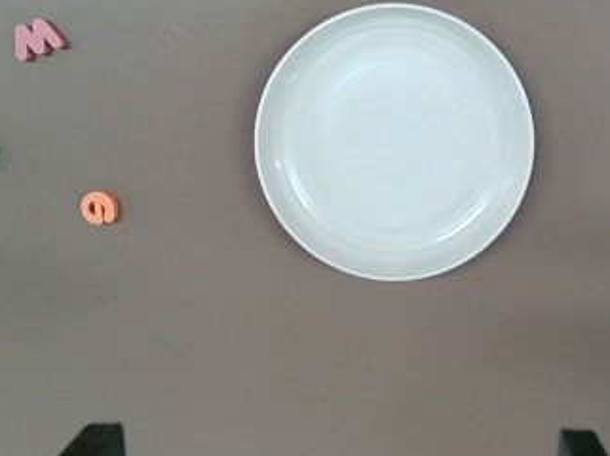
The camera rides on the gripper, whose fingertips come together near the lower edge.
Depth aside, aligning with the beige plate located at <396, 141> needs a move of one centimetre right and four centimetres up.
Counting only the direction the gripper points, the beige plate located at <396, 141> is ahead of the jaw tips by thirty-nine centimetres.
